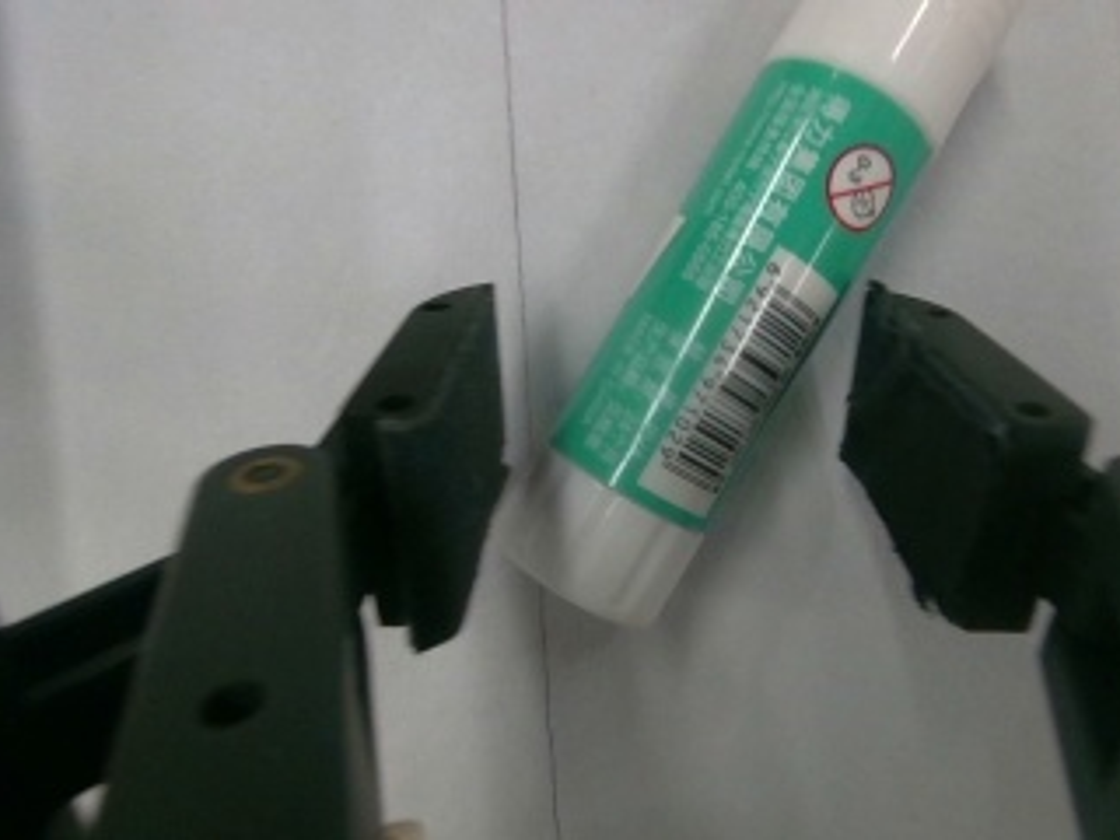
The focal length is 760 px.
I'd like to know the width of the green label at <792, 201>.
2.2 cm
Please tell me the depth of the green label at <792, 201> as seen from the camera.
8.9 cm
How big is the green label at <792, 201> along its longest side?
5.5 cm
